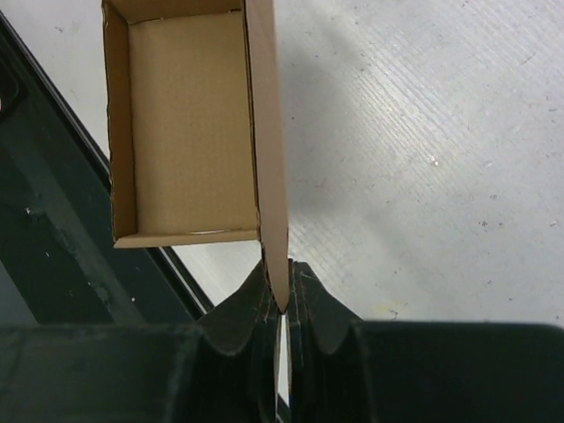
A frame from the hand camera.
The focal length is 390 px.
The distance from the camera to the spot at pixel (x=294, y=0) is 28.4cm.
As far as I can tell, the spot at pixel (x=331, y=410) is 5.1cm from the camera.
The distance from the spot at pixel (x=227, y=304) to the spot at pixel (x=294, y=0) is 26.1cm.
distance from the spot at pixel (x=305, y=272) to the spot at pixel (x=331, y=410) is roughly 7.2cm
